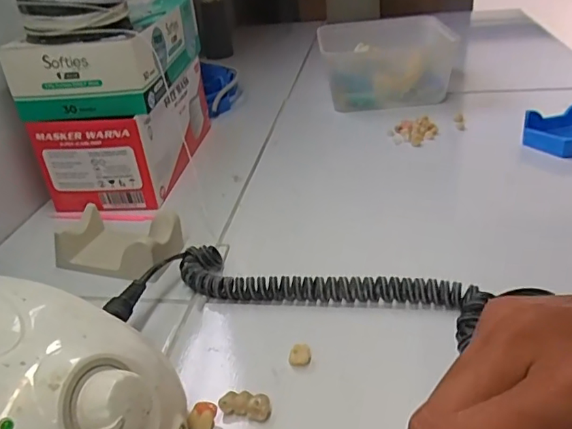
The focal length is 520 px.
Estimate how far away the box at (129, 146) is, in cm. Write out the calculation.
Edges: (44, 182), (210, 120)
Actual size ≈ 18.0 cm
Size in pixels = √((210 − 44)² + (182 − 120)²) = 177 px
Distance = focal length × actual size / size in pixels = 520 × 18.0 / 177 = 52.9 cm
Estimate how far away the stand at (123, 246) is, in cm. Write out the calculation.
Edges: (54, 234), (183, 247)
Actual size ≈ 10.1 cm
Size in pixels = √((183 − 54)² + (247 − 234)²) = 130 px
Distance = focal length × actual size / size in pixels = 520 × 10.1 / 130 = 40.4 cm
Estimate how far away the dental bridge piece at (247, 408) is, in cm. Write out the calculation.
Edges: (218, 401), (271, 411)
Actual size ≈ 2.8 cm
Size in pixels = √((271 − 218)² + (411 − 401)²) = 54 px
Distance = focal length × actual size / size in pixels = 520 × 2.8 / 54 = 27.0 cm
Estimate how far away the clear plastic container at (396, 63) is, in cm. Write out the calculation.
Edges: (320, 53), (459, 40)
Actual size ≈ 18.4 cm
Size in pixels = √((459 − 320)² + (53 − 40)²) = 140 px
Distance = focal length × actual size / size in pixels = 520 × 18.4 / 140 = 68.3 cm
